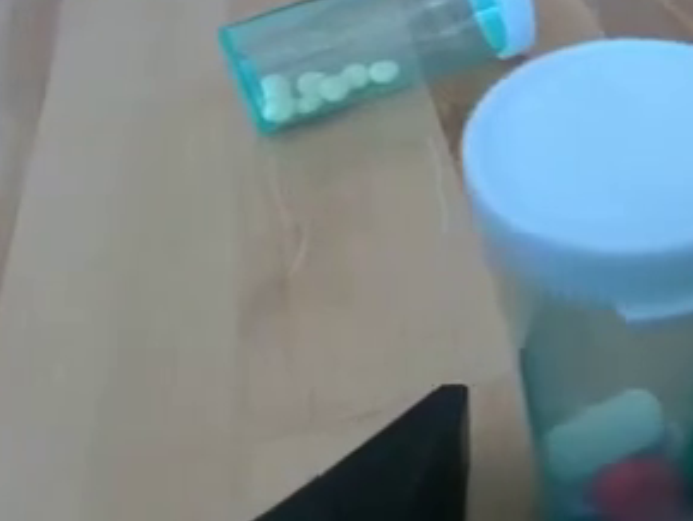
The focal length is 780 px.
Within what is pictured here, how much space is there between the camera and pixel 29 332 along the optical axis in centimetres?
12.3

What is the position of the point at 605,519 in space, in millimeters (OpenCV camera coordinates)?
(27, 27, 76)

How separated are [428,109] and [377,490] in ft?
0.27

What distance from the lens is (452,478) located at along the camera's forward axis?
0.276 feet

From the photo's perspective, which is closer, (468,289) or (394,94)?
(468,289)

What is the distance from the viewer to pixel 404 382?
0.10m

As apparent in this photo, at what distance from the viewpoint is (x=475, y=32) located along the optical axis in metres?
0.14

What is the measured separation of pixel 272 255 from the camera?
0.394ft

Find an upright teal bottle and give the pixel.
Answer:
(631,332)

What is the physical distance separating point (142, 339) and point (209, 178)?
32 millimetres

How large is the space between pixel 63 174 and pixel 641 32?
105mm

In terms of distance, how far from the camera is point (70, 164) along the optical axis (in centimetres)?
14.7

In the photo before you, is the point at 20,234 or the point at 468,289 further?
the point at 20,234

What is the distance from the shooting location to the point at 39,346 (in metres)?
0.12

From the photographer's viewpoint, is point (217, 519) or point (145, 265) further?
point (145, 265)

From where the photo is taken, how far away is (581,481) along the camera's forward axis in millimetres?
74

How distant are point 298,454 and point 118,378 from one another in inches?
1.16

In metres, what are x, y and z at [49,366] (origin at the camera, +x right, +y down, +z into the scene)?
(-0.040, 0.015, 0.117)
